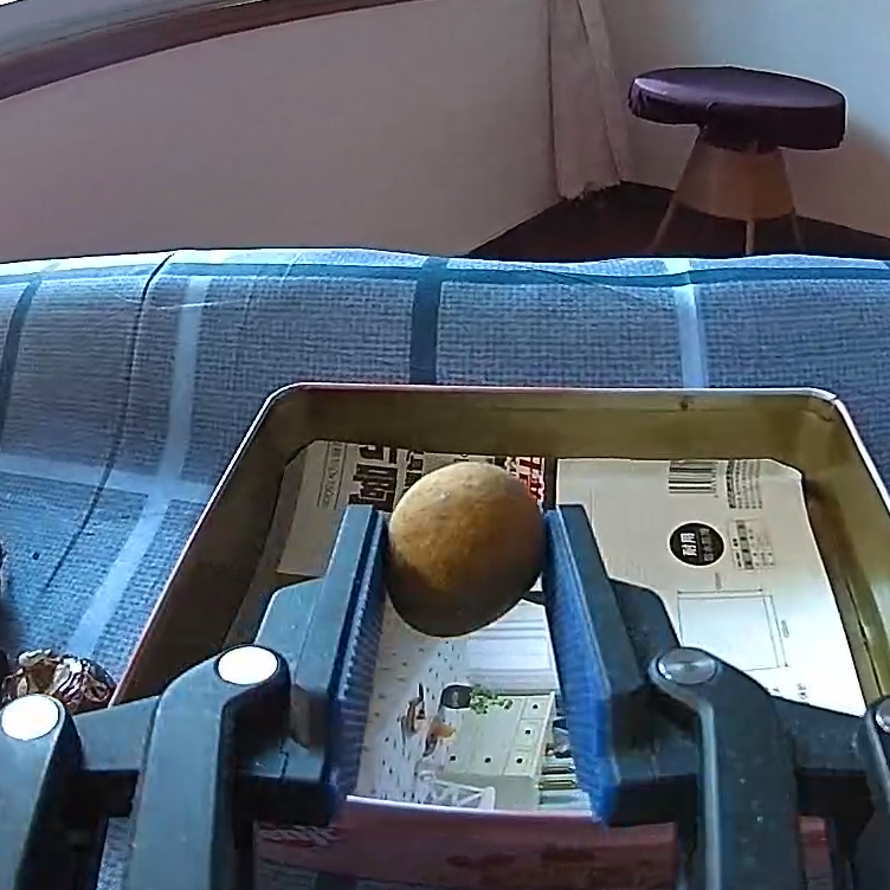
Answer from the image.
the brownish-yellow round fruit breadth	25 millimeters
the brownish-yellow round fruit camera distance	107 millimeters
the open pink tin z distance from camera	186 millimeters
